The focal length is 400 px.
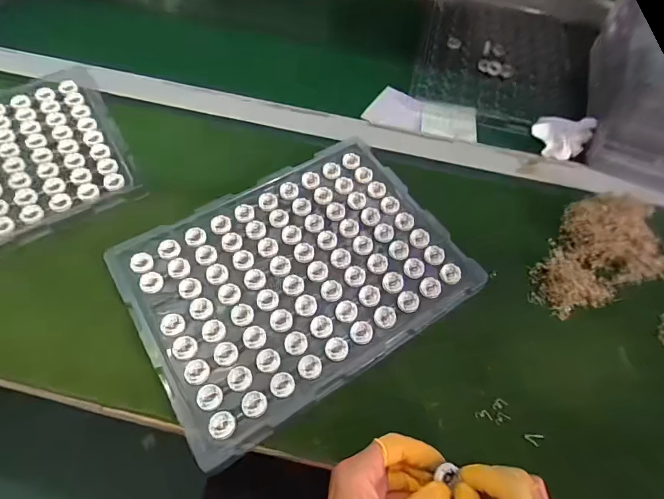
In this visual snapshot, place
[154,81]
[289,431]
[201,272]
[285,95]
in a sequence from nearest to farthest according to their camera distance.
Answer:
[289,431] → [201,272] → [154,81] → [285,95]

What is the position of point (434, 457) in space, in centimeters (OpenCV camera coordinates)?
(7.9, 16.2, 31.1)

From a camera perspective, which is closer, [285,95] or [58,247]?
[58,247]

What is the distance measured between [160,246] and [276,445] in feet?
0.807

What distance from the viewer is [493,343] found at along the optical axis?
0.425m

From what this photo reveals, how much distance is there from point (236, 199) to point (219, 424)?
252 mm

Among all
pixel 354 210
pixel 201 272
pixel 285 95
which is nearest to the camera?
pixel 201 272

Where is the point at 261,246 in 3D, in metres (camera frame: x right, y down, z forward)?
(-0.081, -0.003, 0.460)

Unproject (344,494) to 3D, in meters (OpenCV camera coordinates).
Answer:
(0.009, 0.172, 0.280)

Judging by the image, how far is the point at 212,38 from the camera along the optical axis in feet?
2.208

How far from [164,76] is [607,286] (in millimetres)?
735

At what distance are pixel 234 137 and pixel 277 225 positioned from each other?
0.484ft

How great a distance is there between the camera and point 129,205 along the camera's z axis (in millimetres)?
483

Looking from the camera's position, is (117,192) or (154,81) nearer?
(117,192)

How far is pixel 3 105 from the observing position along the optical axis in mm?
541

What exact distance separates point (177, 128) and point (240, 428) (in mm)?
388

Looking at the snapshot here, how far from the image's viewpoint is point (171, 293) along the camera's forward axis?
429mm

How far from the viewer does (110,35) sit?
65.8cm

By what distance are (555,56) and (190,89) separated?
24.90 inches

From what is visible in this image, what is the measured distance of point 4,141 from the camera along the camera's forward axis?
1.685ft

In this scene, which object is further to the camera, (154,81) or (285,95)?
(285,95)

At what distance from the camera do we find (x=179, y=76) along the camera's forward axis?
695 mm

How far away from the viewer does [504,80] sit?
681 millimetres
